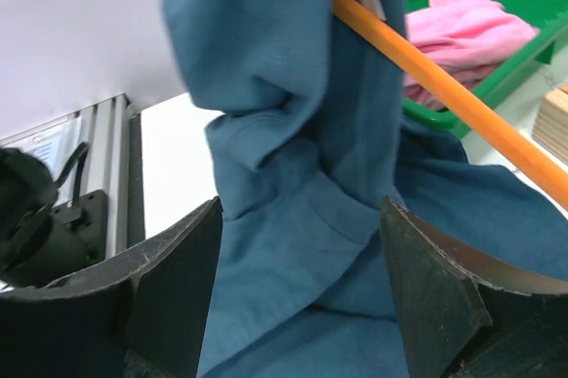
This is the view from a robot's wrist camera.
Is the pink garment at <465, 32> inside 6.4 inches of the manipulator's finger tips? no
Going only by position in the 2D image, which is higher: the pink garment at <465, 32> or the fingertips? the pink garment at <465, 32>
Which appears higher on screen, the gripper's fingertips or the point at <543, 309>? the gripper's fingertips
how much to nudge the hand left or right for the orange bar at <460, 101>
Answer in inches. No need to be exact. 2 inches to the right
